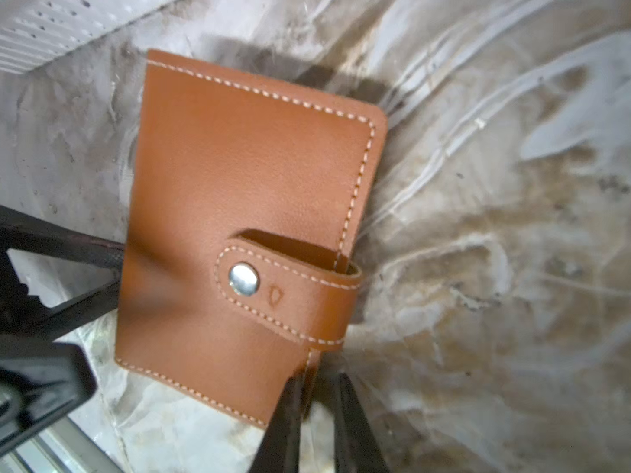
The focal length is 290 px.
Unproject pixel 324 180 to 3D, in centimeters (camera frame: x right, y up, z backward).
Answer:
(0.2, 1.4, -7.7)

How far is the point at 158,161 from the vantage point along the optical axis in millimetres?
91

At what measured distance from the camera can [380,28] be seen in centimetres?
8.2

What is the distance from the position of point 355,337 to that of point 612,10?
0.099 metres

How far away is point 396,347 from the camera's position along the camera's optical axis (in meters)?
0.090

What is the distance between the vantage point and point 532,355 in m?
0.075

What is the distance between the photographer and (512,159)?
0.072m

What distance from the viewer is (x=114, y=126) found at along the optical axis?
0.133m

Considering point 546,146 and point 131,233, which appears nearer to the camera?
point 546,146

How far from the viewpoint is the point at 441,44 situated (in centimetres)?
7.6

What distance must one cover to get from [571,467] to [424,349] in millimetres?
42

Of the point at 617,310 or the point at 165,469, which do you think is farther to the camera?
the point at 165,469

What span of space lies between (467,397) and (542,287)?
0.035 meters

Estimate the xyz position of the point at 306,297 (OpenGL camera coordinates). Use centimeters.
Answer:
(-0.2, -1.5, -7.9)

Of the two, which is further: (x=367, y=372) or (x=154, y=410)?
(x=154, y=410)

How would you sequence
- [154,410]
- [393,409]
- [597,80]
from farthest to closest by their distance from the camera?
[154,410], [393,409], [597,80]

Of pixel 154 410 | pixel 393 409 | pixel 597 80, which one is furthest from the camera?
pixel 154 410

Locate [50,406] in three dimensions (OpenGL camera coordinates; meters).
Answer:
(-0.063, -0.037, -0.071)

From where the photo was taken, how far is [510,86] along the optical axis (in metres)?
0.071

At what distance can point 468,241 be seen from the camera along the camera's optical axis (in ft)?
0.258

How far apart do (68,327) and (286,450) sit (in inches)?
4.75

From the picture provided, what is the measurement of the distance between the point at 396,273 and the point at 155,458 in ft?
0.481

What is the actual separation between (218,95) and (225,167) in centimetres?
1.9
